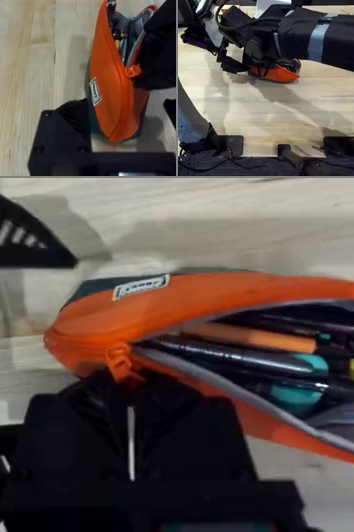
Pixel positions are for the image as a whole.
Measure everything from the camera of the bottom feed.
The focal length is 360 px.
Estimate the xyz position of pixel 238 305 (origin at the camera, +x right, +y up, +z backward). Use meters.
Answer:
(0.030, 0.024, -0.184)

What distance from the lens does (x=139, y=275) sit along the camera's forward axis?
26.7 cm

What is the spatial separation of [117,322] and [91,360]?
0.03m

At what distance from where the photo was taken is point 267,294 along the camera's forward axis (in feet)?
0.61

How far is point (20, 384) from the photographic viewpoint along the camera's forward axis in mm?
284

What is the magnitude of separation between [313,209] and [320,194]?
1.0 cm

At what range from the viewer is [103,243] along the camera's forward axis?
10.34 inches

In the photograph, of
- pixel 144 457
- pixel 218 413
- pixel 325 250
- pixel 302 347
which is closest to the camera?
pixel 144 457

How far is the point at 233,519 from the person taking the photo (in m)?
0.10

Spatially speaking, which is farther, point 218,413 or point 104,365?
point 104,365

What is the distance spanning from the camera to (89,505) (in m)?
0.11

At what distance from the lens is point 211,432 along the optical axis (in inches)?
6.03

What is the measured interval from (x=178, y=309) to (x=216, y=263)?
93 millimetres

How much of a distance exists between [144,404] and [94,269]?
0.456 feet

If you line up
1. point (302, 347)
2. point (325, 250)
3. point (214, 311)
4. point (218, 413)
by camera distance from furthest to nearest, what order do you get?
point (325, 250), point (302, 347), point (214, 311), point (218, 413)

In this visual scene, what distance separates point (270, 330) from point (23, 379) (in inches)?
7.58

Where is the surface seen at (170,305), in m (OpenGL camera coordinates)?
(-0.004, 0.026, -0.189)

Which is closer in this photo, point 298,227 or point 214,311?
point 214,311

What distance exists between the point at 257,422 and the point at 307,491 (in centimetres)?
12.3

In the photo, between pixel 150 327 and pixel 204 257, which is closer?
pixel 150 327

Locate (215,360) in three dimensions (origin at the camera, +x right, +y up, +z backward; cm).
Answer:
(2.4, -0.3, -24.0)

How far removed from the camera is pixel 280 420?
0.21m

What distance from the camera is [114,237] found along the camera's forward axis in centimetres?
26.2
